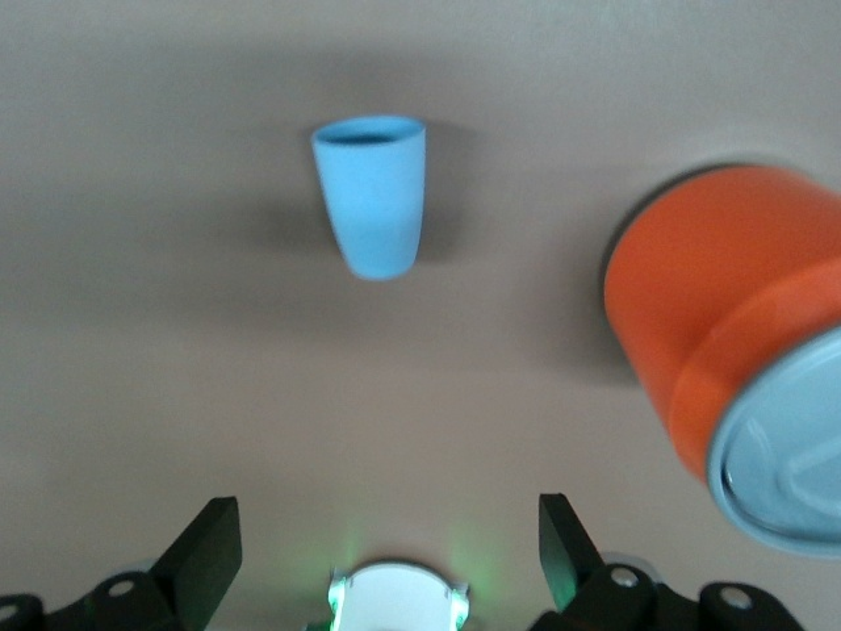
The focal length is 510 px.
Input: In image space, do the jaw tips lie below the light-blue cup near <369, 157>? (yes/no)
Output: yes
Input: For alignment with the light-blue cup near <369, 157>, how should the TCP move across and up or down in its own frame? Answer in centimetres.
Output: 2 centimetres left, 14 centimetres up
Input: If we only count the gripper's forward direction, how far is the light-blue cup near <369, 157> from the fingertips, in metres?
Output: 0.18 metres
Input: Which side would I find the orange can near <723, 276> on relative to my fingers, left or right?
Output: right
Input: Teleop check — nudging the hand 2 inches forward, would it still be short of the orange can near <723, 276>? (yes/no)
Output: yes
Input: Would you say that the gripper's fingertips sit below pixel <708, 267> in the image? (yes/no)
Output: yes
